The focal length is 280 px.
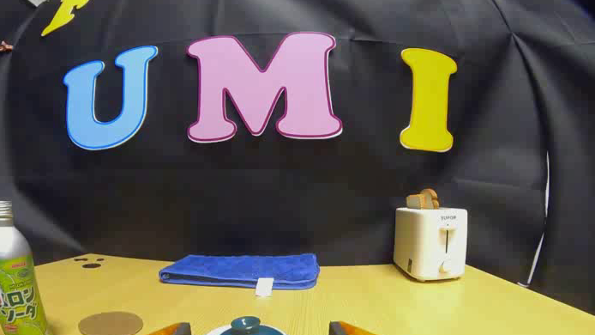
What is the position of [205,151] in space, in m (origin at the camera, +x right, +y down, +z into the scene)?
(-0.238, -0.052, 0.687)

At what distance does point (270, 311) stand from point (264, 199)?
0.356m

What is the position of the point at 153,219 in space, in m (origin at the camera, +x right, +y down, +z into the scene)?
(-0.413, 0.159, 0.694)

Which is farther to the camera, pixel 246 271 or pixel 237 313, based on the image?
pixel 246 271

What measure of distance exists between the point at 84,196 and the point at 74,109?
0.325 m

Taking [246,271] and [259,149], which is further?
[259,149]

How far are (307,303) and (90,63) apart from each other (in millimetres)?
964

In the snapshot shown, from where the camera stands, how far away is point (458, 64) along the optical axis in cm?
64.5

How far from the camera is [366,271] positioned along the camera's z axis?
0.654 m

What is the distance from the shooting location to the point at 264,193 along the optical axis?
70.1 cm

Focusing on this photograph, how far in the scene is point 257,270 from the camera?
589 millimetres

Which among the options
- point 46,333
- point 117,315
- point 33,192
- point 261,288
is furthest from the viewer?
point 33,192

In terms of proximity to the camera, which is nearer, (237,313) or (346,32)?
(237,313)

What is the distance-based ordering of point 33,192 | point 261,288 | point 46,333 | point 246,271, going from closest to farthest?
point 46,333 → point 261,288 → point 246,271 → point 33,192

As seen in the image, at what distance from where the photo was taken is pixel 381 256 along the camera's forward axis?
712mm

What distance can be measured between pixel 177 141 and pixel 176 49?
308 mm

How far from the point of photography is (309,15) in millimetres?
666

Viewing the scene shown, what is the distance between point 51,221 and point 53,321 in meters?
0.678

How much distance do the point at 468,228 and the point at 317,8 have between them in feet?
2.648

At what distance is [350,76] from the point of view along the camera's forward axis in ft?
2.210

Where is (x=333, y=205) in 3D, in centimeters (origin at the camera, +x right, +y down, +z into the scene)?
(9.4, 11.0, 70.5)

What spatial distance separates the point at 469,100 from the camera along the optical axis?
65.2 centimetres

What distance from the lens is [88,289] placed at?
398mm
